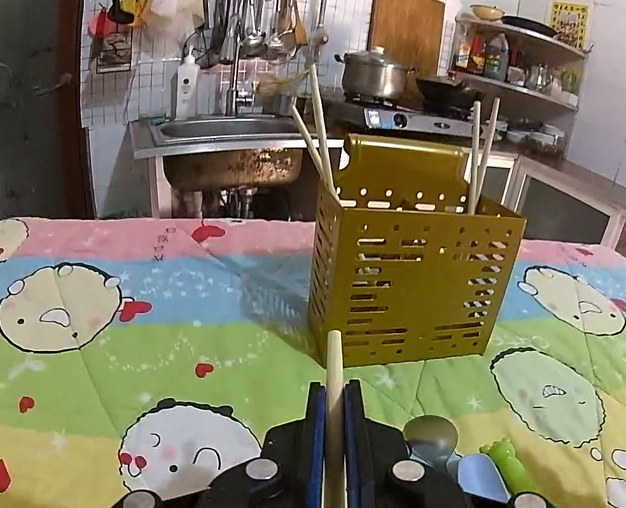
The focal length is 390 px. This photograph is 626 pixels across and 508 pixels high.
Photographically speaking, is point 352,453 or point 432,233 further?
point 432,233

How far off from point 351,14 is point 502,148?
0.908 metres

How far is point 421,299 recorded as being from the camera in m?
0.284

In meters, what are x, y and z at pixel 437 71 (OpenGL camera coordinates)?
(0.628, 0.968, -1.826)

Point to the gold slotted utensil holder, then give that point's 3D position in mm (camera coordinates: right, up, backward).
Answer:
[415,281], at (74, -19, -276)

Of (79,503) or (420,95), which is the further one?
(420,95)

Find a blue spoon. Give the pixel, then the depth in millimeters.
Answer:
(479, 475), 198 millimeters

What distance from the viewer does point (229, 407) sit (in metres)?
0.250

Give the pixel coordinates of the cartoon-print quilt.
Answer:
[79,376]

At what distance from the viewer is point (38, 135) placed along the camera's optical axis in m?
1.202

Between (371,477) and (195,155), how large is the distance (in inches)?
43.61

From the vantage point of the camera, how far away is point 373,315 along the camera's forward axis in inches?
11.14

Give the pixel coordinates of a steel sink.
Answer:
(231,147)

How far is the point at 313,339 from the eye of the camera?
0.325 meters

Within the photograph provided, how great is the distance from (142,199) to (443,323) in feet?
4.878

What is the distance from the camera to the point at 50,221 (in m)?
0.476

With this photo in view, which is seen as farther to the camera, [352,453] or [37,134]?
[37,134]

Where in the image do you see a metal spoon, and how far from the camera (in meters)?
(431, 433), 0.238 meters

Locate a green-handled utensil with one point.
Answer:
(507, 456)

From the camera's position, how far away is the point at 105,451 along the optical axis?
0.660ft

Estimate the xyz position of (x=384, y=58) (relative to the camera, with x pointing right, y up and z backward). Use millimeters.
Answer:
(250, 723, -1304)

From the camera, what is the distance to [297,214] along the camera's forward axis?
1.496 m

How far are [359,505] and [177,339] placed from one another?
0.875ft
